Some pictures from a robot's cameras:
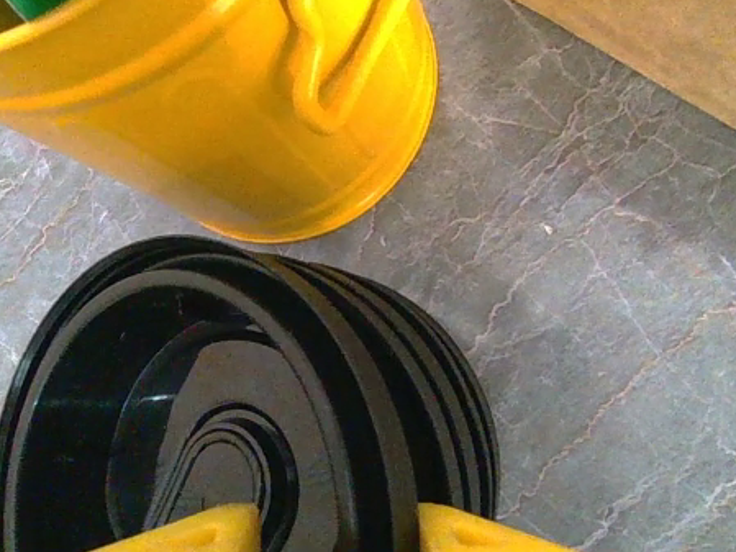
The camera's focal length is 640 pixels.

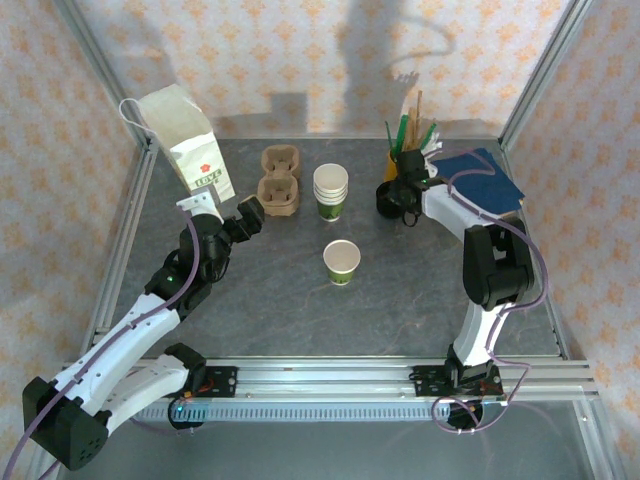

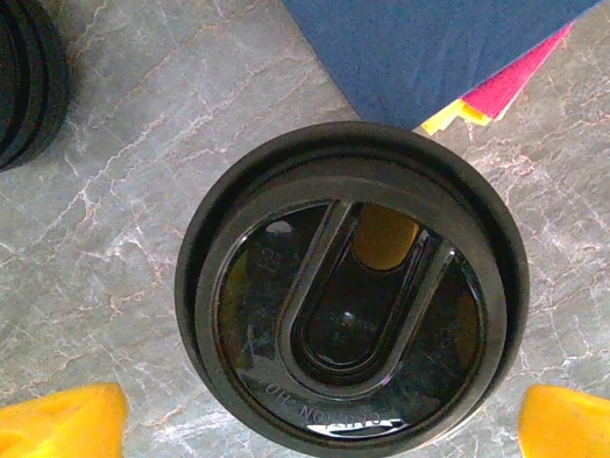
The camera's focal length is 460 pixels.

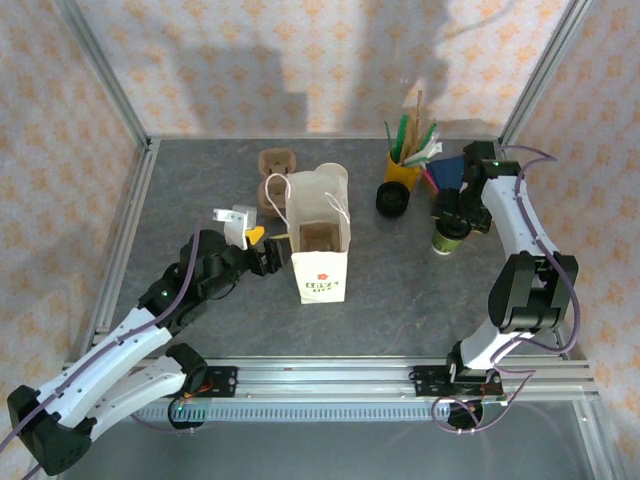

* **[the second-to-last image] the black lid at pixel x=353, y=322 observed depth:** 0.106 metres
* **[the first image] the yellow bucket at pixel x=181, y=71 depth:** 0.090 metres
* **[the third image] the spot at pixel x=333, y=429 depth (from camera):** 0.116 metres
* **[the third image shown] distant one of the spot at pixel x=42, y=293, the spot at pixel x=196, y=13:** The spot at pixel x=42, y=293
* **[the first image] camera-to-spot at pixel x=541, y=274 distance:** 0.168 metres
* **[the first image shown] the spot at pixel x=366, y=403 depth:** 0.086 metres
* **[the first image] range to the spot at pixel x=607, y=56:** 0.172 metres
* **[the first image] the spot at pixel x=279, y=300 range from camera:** 0.097 metres
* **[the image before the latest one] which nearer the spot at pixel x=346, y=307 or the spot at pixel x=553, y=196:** The spot at pixel x=346, y=307
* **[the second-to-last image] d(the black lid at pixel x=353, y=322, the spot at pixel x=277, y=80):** 0.139 metres
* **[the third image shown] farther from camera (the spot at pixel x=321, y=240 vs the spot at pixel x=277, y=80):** The spot at pixel x=277, y=80
